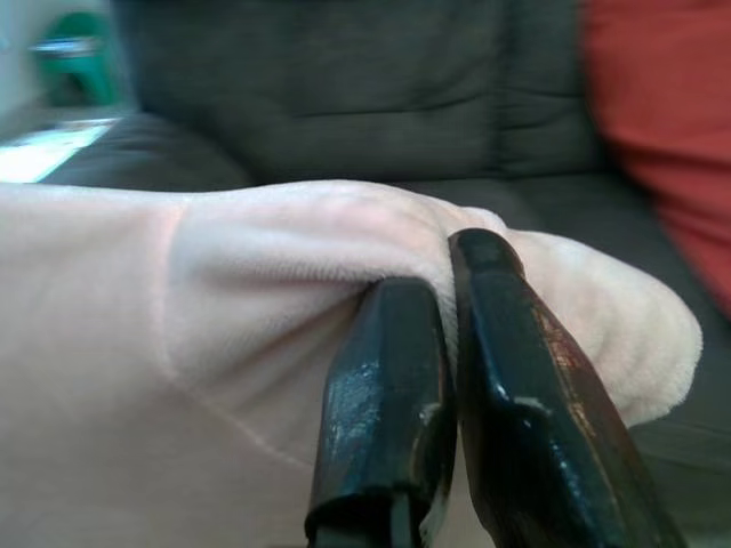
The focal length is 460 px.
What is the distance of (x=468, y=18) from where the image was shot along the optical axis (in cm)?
79.8

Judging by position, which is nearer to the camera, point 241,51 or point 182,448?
point 182,448

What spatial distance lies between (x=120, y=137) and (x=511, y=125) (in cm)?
69.1

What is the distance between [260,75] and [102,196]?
0.76 m

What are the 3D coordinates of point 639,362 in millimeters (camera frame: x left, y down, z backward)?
(-53, 19, -89)

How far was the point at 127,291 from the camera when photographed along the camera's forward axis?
3.75 inches

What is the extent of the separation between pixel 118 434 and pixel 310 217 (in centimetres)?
6.5

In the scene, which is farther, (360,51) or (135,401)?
(360,51)

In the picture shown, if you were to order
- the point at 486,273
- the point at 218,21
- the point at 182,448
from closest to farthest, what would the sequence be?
the point at 486,273 → the point at 182,448 → the point at 218,21

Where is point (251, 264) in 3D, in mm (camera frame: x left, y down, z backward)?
(21, 0, -85)

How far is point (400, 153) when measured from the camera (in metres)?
0.84

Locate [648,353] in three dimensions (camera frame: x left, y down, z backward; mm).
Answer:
(-56, 18, -91)

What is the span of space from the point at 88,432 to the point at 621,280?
4.90 inches

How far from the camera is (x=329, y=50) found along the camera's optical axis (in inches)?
31.25

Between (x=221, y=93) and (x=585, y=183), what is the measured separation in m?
0.66

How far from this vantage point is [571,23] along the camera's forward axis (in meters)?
0.79

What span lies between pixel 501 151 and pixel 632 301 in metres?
0.83

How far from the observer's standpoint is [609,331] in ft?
0.29

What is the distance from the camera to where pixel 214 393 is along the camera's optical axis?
0.09 m

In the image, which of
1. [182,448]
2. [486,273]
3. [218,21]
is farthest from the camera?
[218,21]

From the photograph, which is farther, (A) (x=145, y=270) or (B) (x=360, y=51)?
(B) (x=360, y=51)

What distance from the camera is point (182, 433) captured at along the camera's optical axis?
0.10 metres

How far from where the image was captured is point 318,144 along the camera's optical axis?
2.728 feet
